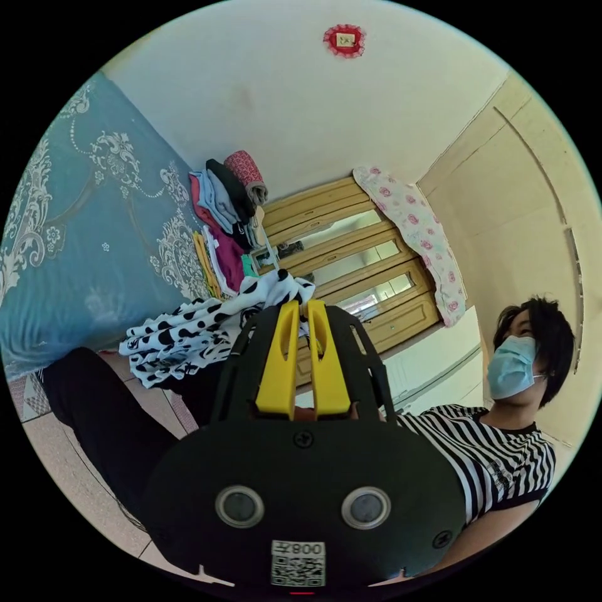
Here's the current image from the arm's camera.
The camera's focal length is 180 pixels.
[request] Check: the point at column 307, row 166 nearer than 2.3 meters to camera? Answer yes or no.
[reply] yes
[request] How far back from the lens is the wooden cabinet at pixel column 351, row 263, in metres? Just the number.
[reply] 1.96
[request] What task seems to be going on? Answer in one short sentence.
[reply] Someone seems to be folding or sorting clothes.
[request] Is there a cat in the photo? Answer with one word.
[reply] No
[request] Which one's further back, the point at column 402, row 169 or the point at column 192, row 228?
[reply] point at column 402, row 169
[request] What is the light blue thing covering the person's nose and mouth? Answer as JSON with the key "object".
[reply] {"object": "face mask"}
